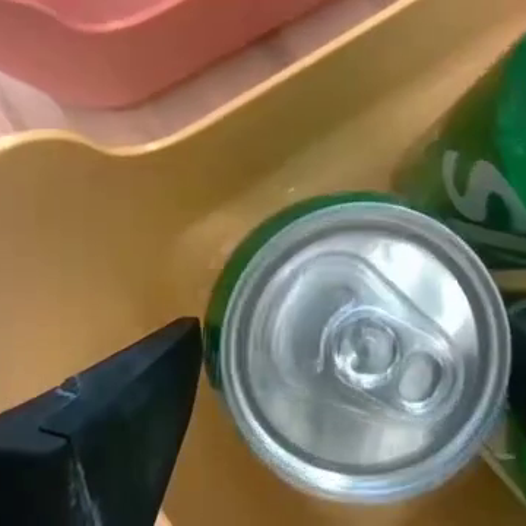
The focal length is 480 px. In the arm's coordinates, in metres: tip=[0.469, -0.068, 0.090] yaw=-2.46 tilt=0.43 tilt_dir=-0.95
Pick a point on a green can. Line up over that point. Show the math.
Green can: pixel (352, 344)
Where the gripper would land: (360, 342)
Offset right in the picture: about -0.005 m
Offset up in the picture: about 0.002 m
Picture right, in the arm's axes = (cos(yaw), sin(yaw)) = (cos(-2.46), sin(-2.46)) = (-0.777, -0.630)
Picture up, in the arm's axes = (-sin(yaw), cos(yaw)) = (0.630, -0.777)
Move = offset right * picture right + offset up * picture up = -0.005 * (-0.777, -0.630) + 0.002 * (0.630, -0.777) = (0.005, 0.002) m
New position = tip + move = (0.469, -0.068) + (0.005, 0.002) = (0.474, -0.066) m
Length of the move = sqrt(0.005^2 + 0.002^2) = 0.005 m
Lined up before the move (within 0.02 m)? 0.005 < 0.02, so yes
